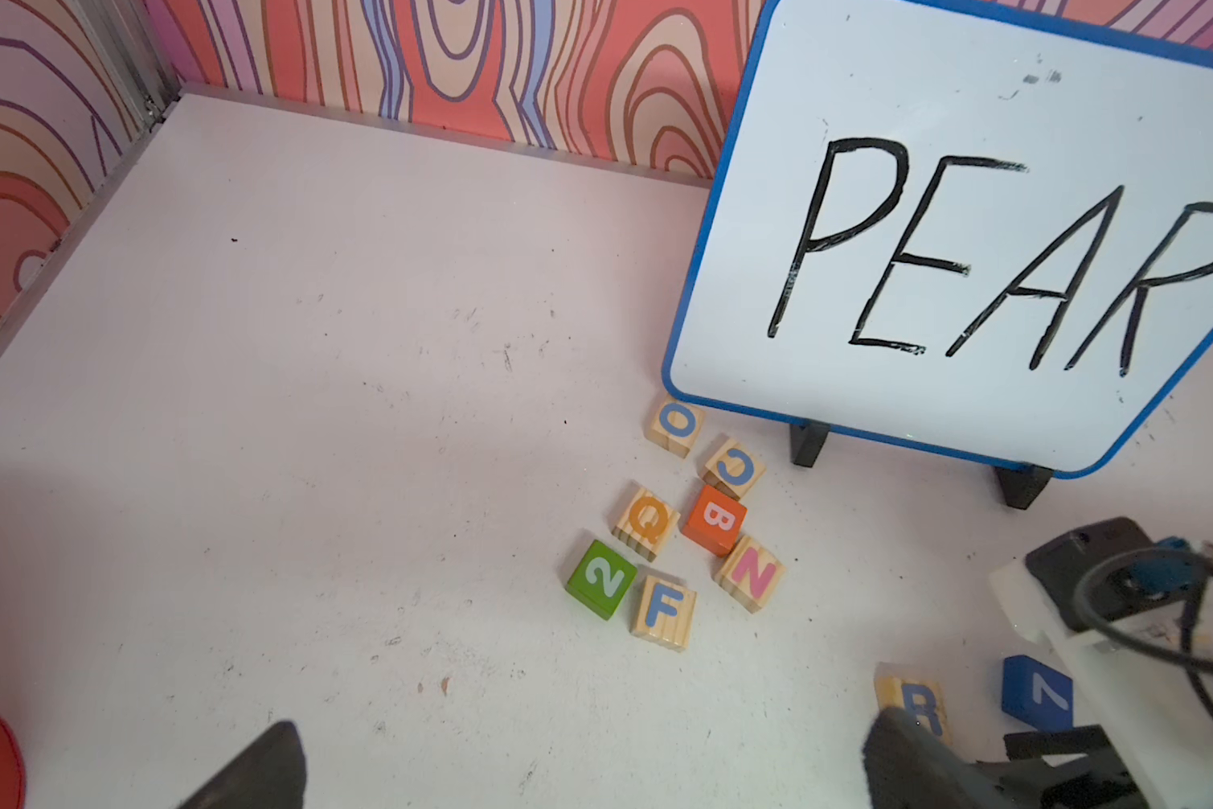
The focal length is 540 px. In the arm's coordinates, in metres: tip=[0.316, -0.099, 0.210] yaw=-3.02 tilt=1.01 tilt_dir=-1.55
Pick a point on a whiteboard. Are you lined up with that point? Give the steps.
Whiteboard: pixel (1148, 152)
Going straight down, the gripper lands at: (499, 777)
Gap right in the picture ≈ 0.291 m
Gap up in the picture ≈ 0.247 m
Picture right, in the arm's axes = (cos(yaw), sin(yaw)) = (cos(-3.02), sin(-3.02)) = (-0.993, -0.121)
Picture up, in the arm's axes = (-sin(yaw), cos(yaw)) = (0.121, -0.993)
Move = gap right × picture right + gap up × picture up = 0.291 × (-0.993, -0.121) + 0.247 × (0.121, -0.993) = (-0.259, -0.280) m
Goal = tip + move = (0.316, -0.099) + (-0.259, -0.280) = (0.057, -0.379) m
Distance to move = √((-0.259)² + (-0.280)²) = 0.381 m
Lined up (within 0.02 m)? 0.381 ≥ 0.02, so no
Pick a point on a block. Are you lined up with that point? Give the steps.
Block: pixel (600, 581)
Going straight down, the gripper lands at: (499, 777)
Gap right in the picture ≈ 0.049 m
Gap up in the picture ≈ 0.089 m
Picture right, in the arm's axes = (cos(yaw), sin(yaw)) = (cos(-3.02), sin(-3.02)) = (-0.993, -0.121)
Picture up, in the arm's axes = (-sin(yaw), cos(yaw)) = (0.121, -0.993)
Move = gap right × picture right + gap up × picture up = 0.049 × (-0.993, -0.121) + 0.089 × (0.121, -0.993) = (-0.038, -0.094) m
Goal = tip + move = (0.316, -0.099) + (-0.038, -0.094) = (0.278, -0.193) m
Distance to move = √((-0.038)² + (-0.094)²) = 0.101 m
Lined up (within 0.02 m)? 0.101 ≥ 0.02, so no
